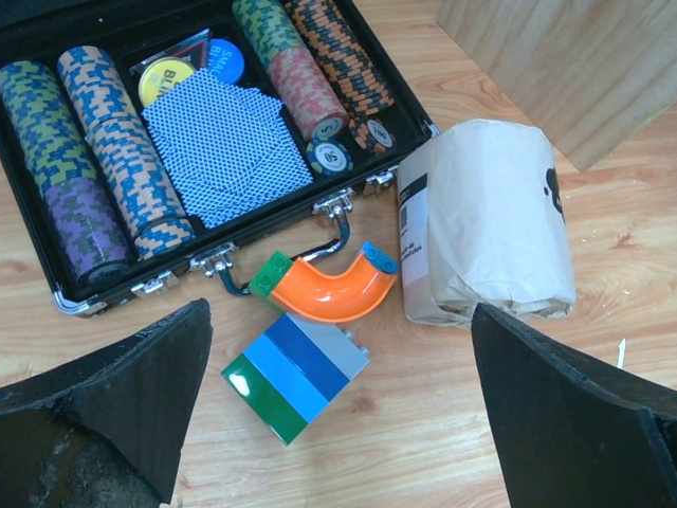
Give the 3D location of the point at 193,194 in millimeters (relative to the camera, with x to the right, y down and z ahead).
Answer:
(-107, -44, 338)

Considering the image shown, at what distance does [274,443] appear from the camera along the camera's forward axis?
316 mm

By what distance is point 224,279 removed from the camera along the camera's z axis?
32.4 centimetres

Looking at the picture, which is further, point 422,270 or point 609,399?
point 422,270

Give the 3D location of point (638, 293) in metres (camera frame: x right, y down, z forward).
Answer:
(0.250, 0.033, 0.375)

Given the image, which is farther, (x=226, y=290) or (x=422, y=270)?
(x=226, y=290)

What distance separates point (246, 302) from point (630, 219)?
0.336 metres

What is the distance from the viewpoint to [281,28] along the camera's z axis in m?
0.366

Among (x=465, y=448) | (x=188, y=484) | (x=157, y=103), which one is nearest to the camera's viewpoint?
(x=188, y=484)

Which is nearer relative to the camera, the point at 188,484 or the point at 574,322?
the point at 188,484

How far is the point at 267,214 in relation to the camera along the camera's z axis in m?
0.330

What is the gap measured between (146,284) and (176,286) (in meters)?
0.038

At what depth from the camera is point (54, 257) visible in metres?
0.311

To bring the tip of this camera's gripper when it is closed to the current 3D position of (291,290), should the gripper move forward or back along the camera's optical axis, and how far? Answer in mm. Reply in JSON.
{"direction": "forward", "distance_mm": 159}

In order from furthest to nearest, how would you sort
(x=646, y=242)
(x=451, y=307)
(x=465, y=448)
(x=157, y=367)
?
(x=646, y=242) > (x=465, y=448) > (x=451, y=307) > (x=157, y=367)

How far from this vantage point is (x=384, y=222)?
37.3 centimetres

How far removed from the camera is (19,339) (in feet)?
1.057

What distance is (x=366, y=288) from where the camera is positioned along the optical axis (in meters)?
0.316

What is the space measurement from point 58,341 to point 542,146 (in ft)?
1.172

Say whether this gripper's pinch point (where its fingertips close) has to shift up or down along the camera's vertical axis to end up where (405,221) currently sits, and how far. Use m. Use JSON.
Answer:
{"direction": "up", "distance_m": 0.041}

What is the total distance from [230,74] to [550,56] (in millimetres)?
261

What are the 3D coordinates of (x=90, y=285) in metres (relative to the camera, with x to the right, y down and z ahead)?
(-0.165, 0.021, 0.304)

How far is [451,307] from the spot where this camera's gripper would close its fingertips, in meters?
0.144

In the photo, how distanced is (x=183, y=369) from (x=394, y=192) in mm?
286

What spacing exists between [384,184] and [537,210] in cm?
11.6

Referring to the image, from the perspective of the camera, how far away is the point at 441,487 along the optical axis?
0.317m

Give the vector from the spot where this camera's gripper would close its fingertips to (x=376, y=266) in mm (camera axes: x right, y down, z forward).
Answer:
(27, -10, 186)
